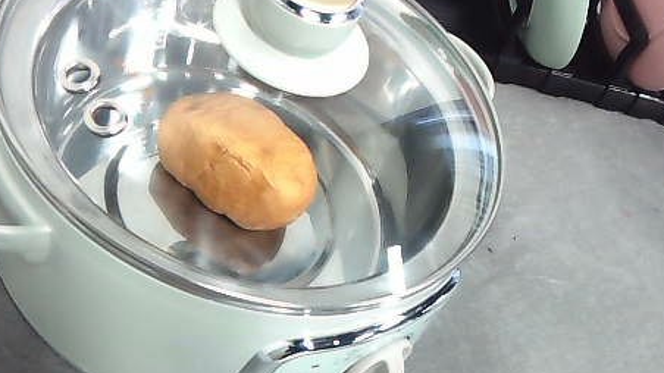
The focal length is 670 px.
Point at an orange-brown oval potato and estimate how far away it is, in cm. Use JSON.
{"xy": [225, 146], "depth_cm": 34.1}
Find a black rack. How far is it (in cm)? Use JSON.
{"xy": [473, 11], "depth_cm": 65.6}
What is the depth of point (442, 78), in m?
0.373
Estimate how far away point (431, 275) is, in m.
0.289
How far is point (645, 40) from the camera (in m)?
0.606
